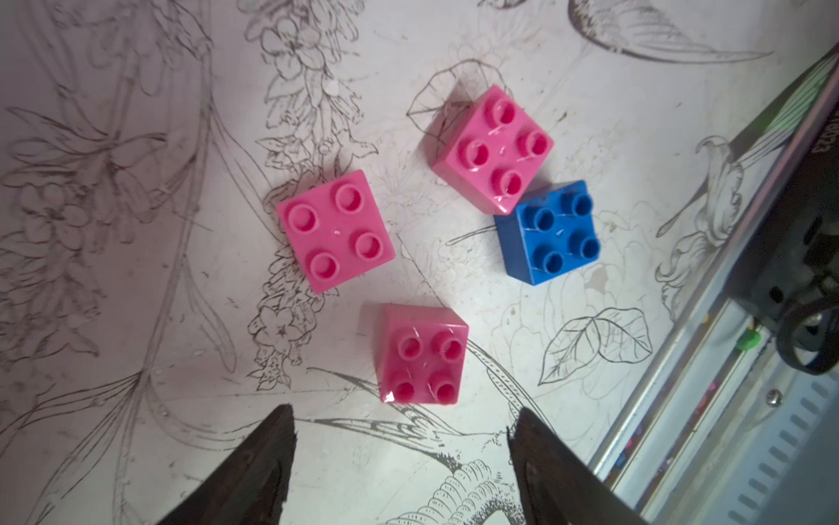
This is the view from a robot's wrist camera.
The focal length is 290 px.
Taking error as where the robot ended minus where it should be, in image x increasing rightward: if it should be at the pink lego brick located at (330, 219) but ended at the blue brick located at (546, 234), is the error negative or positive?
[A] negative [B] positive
[B] positive
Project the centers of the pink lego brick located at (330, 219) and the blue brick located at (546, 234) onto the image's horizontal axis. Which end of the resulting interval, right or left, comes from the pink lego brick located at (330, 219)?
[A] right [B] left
[B] left
